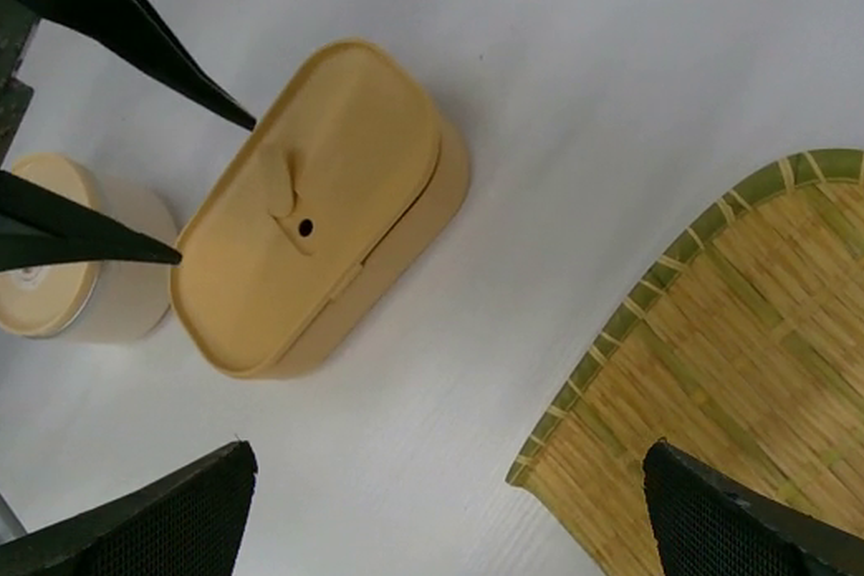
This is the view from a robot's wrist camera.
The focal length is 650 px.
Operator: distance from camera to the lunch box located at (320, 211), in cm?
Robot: 33.9 centimeters
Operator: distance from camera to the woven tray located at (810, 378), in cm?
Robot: 28.1 centimeters
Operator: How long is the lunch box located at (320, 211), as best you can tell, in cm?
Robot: 18.9 centimeters
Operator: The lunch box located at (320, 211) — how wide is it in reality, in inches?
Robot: 4.4 inches
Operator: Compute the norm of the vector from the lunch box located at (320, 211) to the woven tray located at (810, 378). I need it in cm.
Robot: 24.9 centimeters
